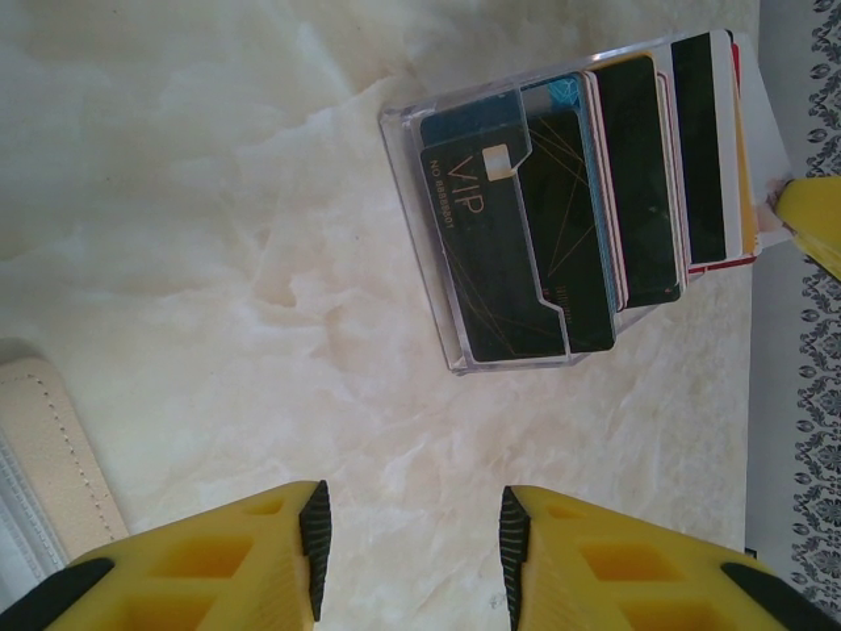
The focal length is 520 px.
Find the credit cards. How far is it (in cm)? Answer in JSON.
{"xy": [644, 172], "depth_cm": 18.5}
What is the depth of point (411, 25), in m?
0.188
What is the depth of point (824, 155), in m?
0.499
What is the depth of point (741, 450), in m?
0.539
